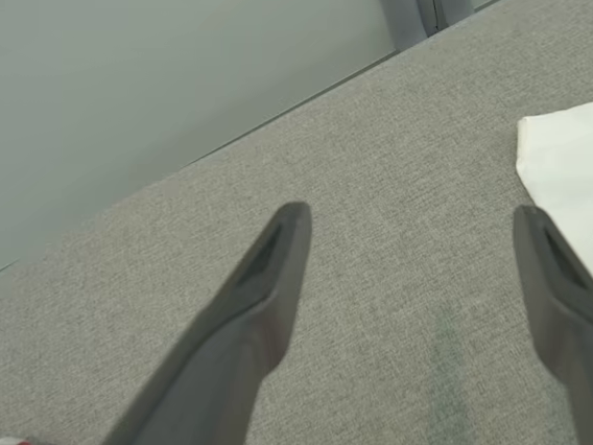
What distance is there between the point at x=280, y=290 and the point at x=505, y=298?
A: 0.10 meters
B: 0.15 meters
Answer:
B
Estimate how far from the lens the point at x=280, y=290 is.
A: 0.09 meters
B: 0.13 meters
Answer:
A
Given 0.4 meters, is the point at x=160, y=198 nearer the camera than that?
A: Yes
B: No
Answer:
A
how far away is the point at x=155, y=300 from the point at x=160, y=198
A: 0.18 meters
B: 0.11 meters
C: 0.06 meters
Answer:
C
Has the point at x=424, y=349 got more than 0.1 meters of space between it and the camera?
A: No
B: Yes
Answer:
B
